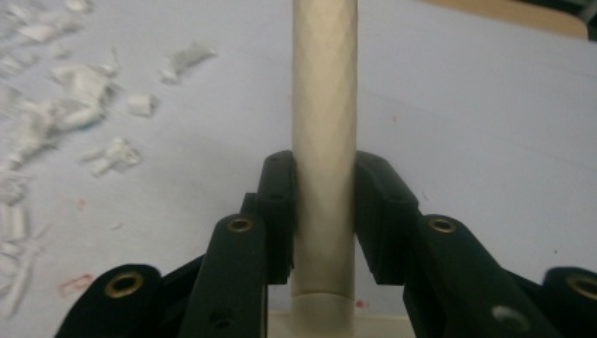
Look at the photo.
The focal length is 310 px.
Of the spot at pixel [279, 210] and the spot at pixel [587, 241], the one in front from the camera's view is the spot at pixel [279, 210].
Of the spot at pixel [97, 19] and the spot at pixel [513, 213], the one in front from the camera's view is the spot at pixel [513, 213].
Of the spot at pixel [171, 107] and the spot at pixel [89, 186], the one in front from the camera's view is the spot at pixel [89, 186].
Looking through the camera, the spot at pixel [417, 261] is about 72 mm away.
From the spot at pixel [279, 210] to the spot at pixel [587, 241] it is 198 mm.
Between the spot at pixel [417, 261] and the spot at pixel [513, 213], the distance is 148 mm.
